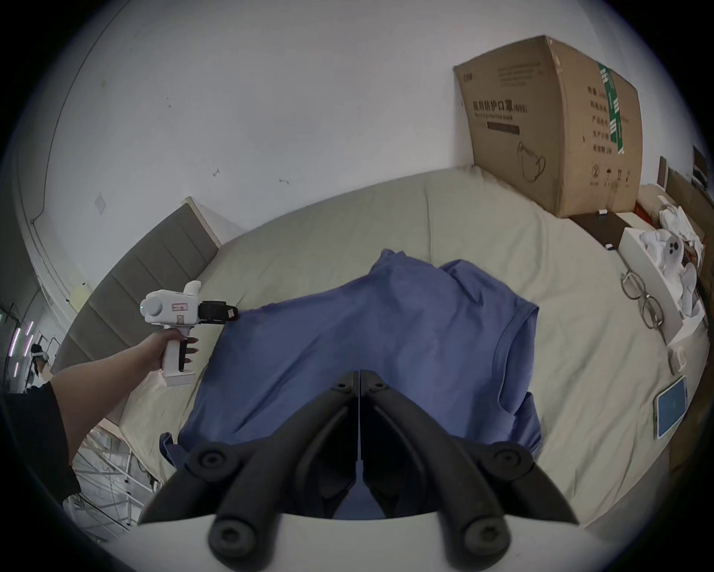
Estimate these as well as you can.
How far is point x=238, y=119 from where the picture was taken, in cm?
approx. 68.8 cm
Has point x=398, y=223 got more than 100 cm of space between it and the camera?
nope
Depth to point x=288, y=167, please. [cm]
approx. 88.0 cm
